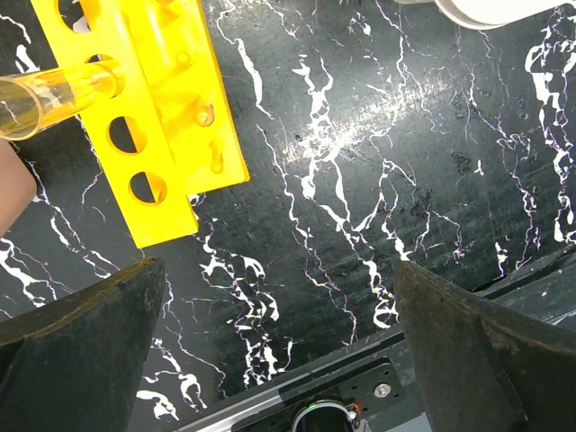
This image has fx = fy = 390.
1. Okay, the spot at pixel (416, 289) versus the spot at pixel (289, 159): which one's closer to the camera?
The spot at pixel (416, 289) is nearer.
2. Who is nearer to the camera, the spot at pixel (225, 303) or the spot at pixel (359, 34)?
The spot at pixel (359, 34).
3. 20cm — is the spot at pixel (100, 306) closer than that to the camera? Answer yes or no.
yes
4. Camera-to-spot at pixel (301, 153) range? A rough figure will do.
It's 33cm away.
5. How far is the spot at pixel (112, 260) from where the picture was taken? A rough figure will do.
Roughly 34cm from the viewpoint.
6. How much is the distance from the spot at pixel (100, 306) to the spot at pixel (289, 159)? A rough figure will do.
Straight line: 24cm.
